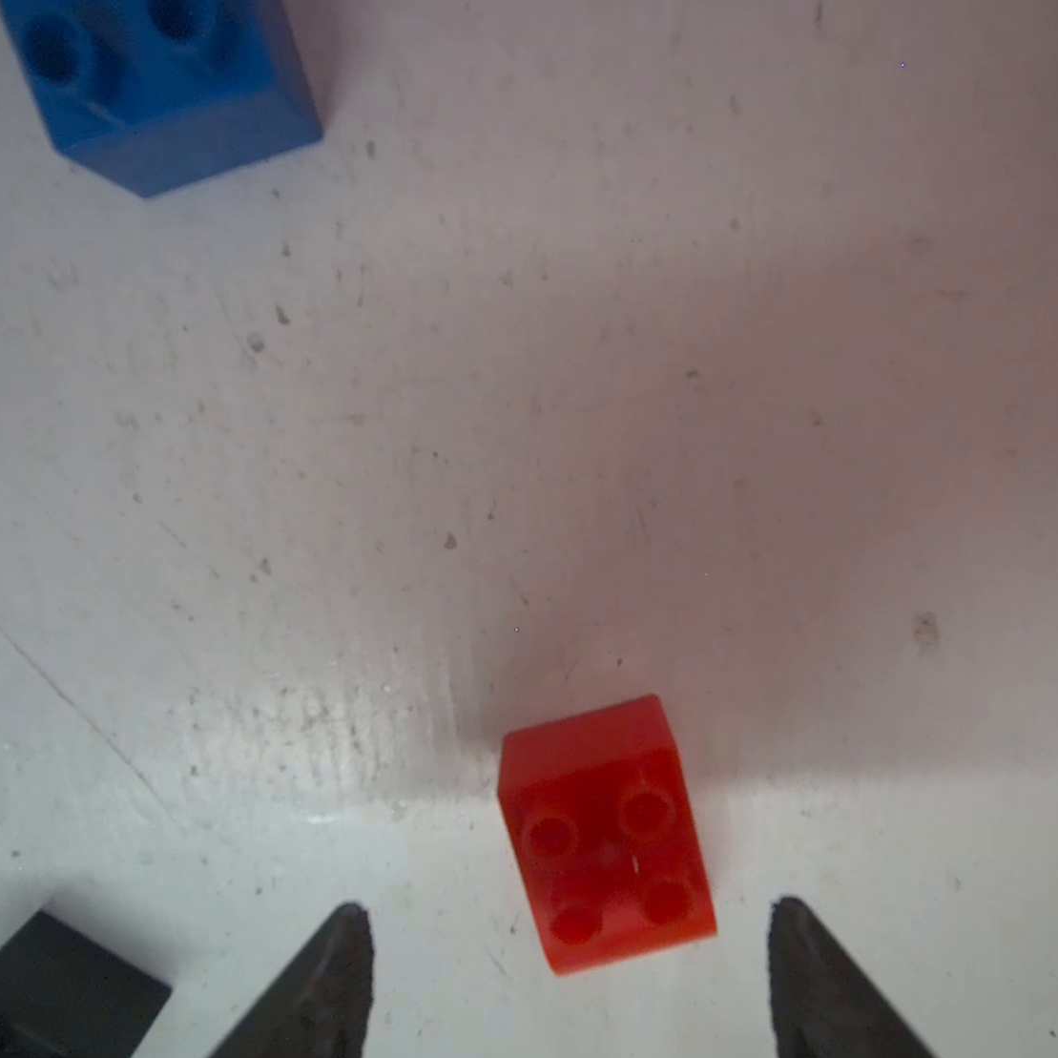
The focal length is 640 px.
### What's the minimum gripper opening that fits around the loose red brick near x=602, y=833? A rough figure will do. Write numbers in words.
Three centimetres

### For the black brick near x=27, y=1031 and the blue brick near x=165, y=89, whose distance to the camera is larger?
The black brick

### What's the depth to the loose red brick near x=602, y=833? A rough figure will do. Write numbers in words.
Eleven centimetres

